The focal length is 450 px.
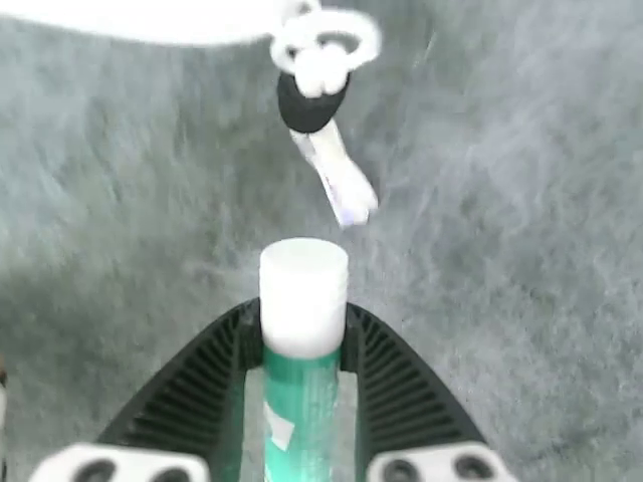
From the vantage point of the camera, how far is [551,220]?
0.25 metres

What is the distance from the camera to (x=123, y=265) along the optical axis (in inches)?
9.62

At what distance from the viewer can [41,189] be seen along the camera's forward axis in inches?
9.49

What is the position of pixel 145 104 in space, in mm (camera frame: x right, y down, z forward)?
(-99, -73, 242)

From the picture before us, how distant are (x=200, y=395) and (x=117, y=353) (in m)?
0.18

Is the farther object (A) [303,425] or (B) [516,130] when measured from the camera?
(B) [516,130]

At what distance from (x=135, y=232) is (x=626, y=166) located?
273 mm

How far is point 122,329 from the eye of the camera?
0.24 meters

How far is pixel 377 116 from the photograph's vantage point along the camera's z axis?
0.803 feet

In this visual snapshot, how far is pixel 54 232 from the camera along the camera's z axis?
0.795ft

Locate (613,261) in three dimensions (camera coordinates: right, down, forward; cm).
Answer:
(15.8, 1.1, 25.6)

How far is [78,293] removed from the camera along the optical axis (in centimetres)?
24.4

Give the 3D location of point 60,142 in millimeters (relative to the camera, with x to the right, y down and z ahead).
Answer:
(-143, -53, 241)

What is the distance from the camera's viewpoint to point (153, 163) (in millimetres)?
243

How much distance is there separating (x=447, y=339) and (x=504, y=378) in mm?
39

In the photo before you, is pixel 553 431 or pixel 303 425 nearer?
pixel 303 425

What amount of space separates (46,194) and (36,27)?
0.09 metres

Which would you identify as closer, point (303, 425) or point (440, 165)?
point (303, 425)

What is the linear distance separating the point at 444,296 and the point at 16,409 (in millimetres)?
241

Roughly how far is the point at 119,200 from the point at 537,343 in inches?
9.52

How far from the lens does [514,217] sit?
0.25 metres
